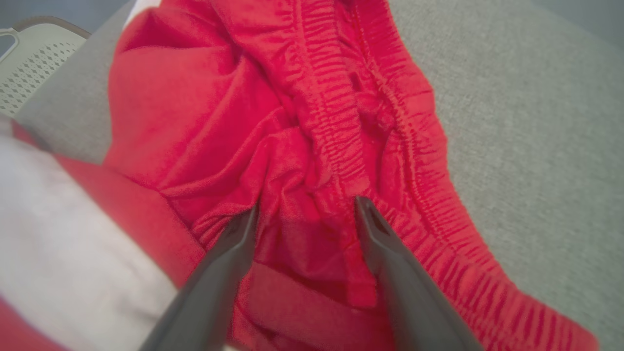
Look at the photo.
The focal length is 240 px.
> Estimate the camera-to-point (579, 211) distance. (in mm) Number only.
102
